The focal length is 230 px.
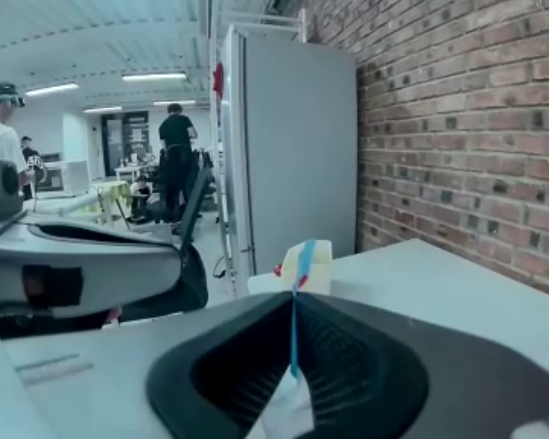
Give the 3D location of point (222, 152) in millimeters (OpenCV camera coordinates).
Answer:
(-274, -343, 1153)

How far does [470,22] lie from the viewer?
349mm

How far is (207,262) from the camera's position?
219.1 cm

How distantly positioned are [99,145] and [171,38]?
2377 millimetres

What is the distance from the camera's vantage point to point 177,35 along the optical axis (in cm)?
250.1

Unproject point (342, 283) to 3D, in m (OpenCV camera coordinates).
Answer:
(0.165, 0.160, 0.548)

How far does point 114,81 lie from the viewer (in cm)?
323.9

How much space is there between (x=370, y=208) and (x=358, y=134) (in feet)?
1.173

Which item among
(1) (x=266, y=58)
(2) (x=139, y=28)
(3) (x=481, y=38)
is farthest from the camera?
(2) (x=139, y=28)

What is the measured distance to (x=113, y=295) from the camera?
0.107 m

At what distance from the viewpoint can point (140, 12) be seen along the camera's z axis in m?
1.912

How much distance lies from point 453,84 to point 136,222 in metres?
3.344

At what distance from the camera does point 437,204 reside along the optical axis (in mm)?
641

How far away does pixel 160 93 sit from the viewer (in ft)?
11.593

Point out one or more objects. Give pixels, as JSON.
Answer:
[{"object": "thin white-and-blue slip", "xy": [285, 412]}]

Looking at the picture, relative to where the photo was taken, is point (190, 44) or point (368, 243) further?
point (190, 44)

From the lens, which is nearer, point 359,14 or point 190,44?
point 359,14

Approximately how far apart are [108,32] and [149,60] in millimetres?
1051
